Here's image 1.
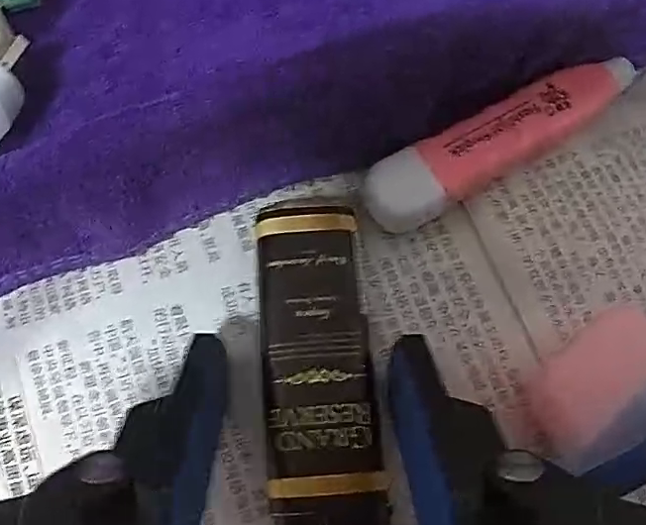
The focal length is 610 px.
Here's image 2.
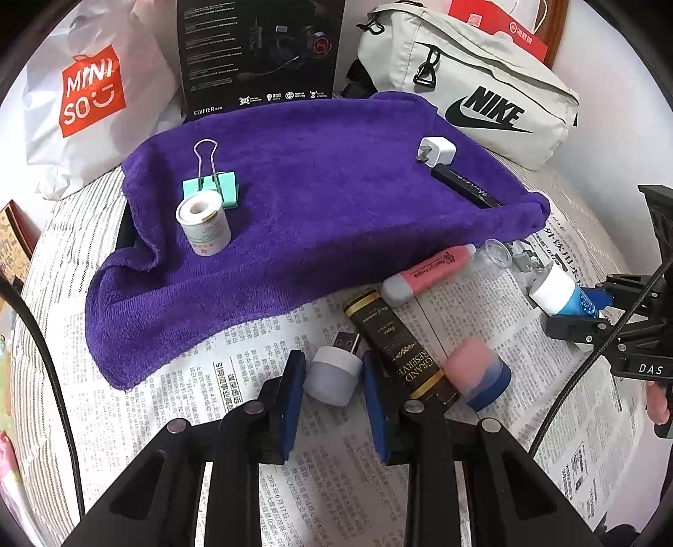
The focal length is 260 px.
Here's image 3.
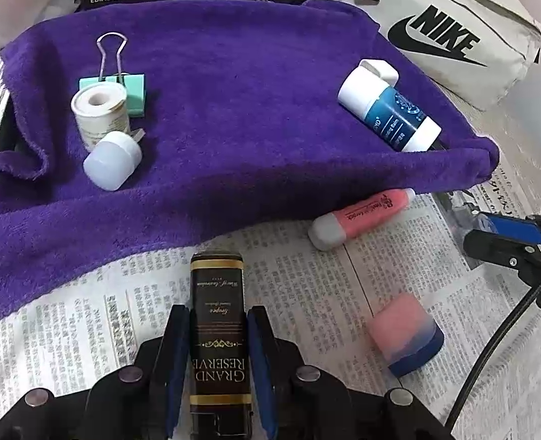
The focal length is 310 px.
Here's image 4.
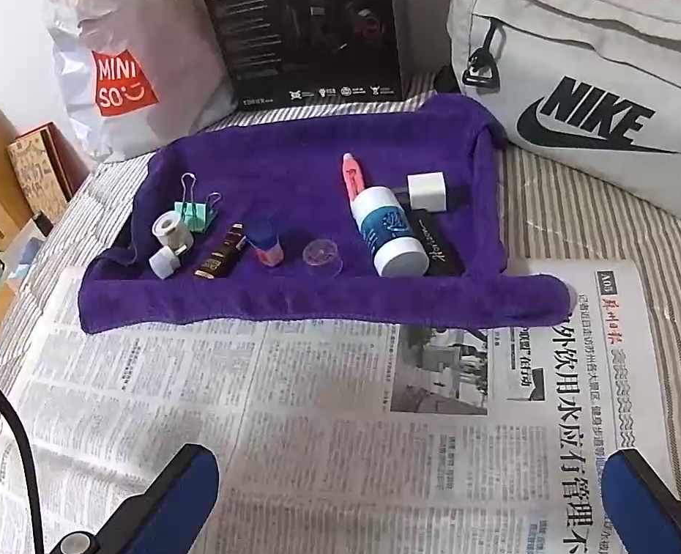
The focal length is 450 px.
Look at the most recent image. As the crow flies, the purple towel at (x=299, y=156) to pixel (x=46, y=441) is 35.5 cm.
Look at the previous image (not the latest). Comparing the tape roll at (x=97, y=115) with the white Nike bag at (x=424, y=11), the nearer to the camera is the tape roll.
